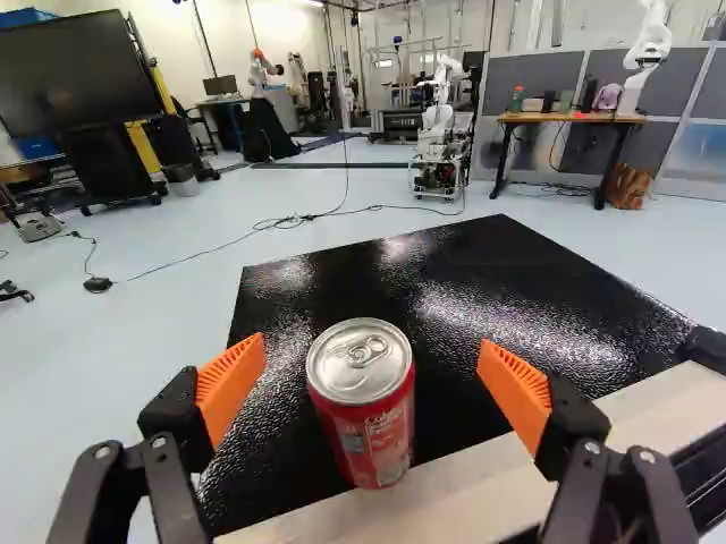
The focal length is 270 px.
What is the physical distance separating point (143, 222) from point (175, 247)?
3.428ft

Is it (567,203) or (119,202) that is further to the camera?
(119,202)

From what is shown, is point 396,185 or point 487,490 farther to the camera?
point 396,185

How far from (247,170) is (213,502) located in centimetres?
522.7

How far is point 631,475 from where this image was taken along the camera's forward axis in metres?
0.095

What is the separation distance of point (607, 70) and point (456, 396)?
3.412 metres

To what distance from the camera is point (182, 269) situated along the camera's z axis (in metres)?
2.026

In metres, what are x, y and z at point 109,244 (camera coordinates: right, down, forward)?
(-2.491, -0.378, 2.510)

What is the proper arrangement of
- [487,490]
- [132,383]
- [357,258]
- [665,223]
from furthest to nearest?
1. [665,223]
2. [132,383]
3. [357,258]
4. [487,490]

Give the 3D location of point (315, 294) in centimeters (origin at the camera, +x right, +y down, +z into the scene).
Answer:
(-8.2, 1.4, 38.3)

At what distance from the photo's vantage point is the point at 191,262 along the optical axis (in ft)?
6.905

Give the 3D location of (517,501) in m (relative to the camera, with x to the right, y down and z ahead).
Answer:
(0.091, 0.138, 0.170)

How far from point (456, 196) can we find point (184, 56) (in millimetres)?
6065

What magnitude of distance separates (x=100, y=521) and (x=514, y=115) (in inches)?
126.54

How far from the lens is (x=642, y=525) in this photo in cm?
8.2

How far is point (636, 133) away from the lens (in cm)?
244.7

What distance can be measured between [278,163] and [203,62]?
2.854 m

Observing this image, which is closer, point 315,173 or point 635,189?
point 635,189

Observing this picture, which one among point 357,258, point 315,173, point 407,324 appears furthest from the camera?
point 315,173

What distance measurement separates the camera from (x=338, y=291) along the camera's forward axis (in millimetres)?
381

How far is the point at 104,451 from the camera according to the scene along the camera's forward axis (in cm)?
9.7

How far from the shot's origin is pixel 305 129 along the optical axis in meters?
7.219

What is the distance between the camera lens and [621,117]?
6.729 feet
